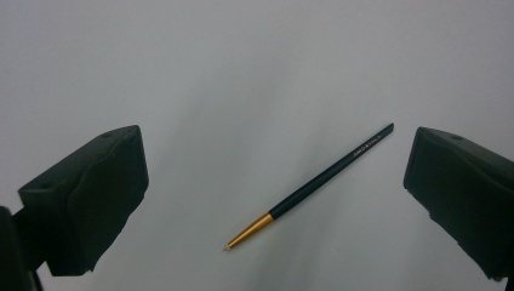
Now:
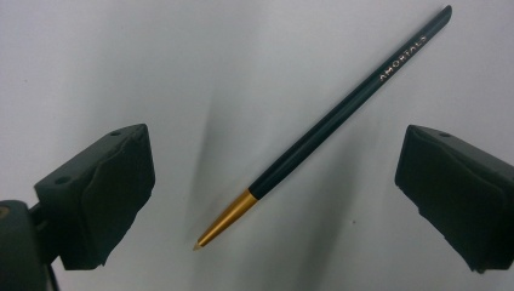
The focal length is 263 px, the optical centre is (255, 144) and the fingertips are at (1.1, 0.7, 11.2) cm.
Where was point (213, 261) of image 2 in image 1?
[235, 267]
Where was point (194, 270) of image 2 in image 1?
[219, 271]
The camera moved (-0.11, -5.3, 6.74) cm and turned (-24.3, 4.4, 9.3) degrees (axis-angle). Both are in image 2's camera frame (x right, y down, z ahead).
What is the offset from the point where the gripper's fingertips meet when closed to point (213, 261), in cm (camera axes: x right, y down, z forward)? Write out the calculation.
Match in image 1: (235, 267)
Lens distortion: small
With the camera's turn undone = (235, 267) rotated by (24.3, -4.4, -9.3) degrees = (227, 151)
Shift in y = 151 - 261 = -110 px
Pixels from centre = 151 - 144 = 7 px
Depth = (focal length * move down - pixels from centre * move ahead) / shift = (263 * (-5.3) - 7 * 6.74) / (-110) = (-1393.9 - 47.18) / (-110) = -1441.08 / (-110) = 13.1 cm
Right of the camera = (x - centre x) * depth / focal length = (213 - 255) * 13.1 / 263 = -2.1 cm
Down from the camera = (y - centre y) * depth / focal length = (261 - 144) * 13.1 / 263 = 5.8 cm
From the fingertips = (right, down, depth) - fingertips = (-2.1, 5.8, 13.1) - (1.1, 0.7, 11.2) = (-3.2, 5.1, 1.9) cm
Between the fingers? no
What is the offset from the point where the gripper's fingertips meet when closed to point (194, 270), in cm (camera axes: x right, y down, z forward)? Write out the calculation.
Match in image 1: (219, 271)
Lens distortion: small
With the camera's turn undone = (219, 271) rotated by (24.3, -4.4, -9.3) degrees = (213, 157)
Shift in y = 157 - 270 = -113 px
Pixels from centre = 157 - 144 = 13 px
Depth = (focal length * move down - pixels from centre * move ahead) / shift = (263 * (-5.3) - 13 * 6.74) / (-113) = (-1393.9 - 87.62) / (-113) = -1481.52 / (-113) = 13.1 cm
Right of the camera = (x - centre x) * depth / focal length = (194 - 255) * 13.1 / 263 = -3.0 cm
Down from the camera = (y - centre y) * depth / focal length = (270 - 144) * 13.1 / 263 = 6.3 cm
From the fingertips = (right, down, depth) - fingertips = (-3.0, 6.3, 13.1) - (1.1, 0.7, 11.2) = (-4.1, 5.6, 1.9) cm
Between the fingers? no
